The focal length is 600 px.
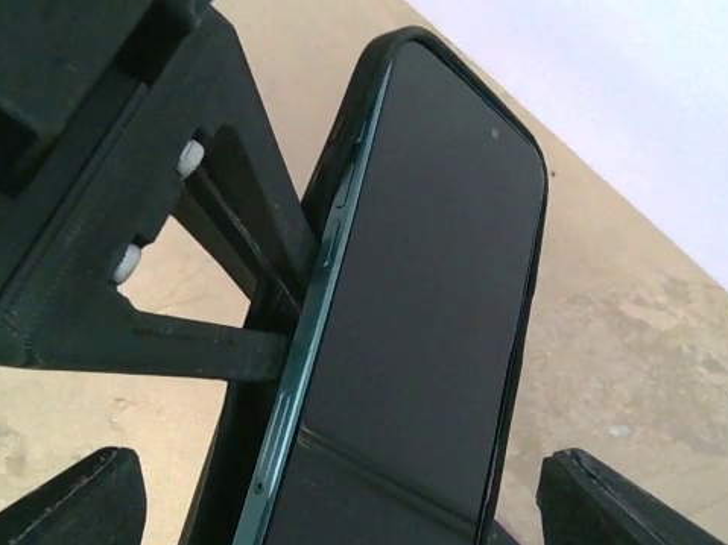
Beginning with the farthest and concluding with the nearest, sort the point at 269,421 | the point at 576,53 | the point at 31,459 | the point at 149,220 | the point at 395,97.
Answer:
the point at 576,53 > the point at 31,459 > the point at 395,97 > the point at 269,421 > the point at 149,220

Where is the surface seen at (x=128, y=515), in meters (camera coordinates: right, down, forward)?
(-0.036, 0.037, 0.089)

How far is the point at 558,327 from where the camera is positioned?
1.427ft

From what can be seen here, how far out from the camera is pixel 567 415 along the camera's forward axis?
1.316 ft

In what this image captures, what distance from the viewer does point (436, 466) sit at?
0.141 meters

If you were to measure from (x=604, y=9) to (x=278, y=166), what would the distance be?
0.436 meters

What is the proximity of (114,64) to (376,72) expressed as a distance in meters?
0.068

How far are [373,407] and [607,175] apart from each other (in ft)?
1.535

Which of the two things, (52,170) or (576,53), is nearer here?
(52,170)

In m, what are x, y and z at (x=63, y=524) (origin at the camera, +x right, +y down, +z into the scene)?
(-0.036, 0.030, 0.068)

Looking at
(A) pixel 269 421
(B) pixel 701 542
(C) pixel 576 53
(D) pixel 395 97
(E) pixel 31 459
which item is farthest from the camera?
(C) pixel 576 53

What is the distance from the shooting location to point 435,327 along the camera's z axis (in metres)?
0.144

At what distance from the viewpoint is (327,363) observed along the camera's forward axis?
0.393ft

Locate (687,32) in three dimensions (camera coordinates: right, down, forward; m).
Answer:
(0.229, -0.170, 0.429)

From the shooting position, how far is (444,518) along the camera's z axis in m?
0.141

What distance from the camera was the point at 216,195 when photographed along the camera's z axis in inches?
4.76

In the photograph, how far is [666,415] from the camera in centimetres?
42.6

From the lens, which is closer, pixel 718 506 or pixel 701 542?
pixel 701 542

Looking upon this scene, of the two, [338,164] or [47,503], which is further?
[338,164]

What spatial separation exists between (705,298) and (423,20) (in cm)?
35.1

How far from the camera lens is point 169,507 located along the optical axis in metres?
0.300

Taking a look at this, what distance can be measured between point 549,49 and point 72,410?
451 millimetres

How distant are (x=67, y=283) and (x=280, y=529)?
0.197 feet
